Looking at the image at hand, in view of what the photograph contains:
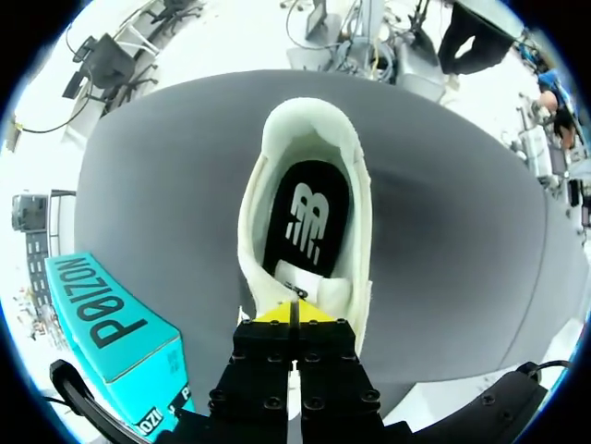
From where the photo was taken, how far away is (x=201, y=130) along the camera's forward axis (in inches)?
8.30

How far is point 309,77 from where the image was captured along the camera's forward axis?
0.187 metres

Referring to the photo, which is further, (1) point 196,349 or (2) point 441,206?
(1) point 196,349

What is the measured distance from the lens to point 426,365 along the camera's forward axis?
168 mm

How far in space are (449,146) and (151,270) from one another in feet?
1.425

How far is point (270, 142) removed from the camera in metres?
0.095

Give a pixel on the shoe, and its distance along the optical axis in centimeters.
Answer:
[268, 185], 12.0 centimeters

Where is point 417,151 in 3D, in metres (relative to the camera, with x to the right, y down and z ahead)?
(0.130, -0.082, 0.170)

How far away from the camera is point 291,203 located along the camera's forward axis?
0.430 feet

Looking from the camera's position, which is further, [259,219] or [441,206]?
[441,206]

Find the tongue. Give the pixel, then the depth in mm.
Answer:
(294, 276), 128 mm

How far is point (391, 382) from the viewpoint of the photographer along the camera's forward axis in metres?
0.176

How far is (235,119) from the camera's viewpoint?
0.664 ft

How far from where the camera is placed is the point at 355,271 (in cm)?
11.0

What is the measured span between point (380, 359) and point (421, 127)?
10.86 inches

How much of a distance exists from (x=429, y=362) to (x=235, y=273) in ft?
0.915

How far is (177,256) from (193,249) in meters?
0.032

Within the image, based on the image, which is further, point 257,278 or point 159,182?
point 159,182

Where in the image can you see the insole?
[309,217]

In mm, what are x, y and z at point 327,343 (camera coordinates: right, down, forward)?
(14, 53, 77)
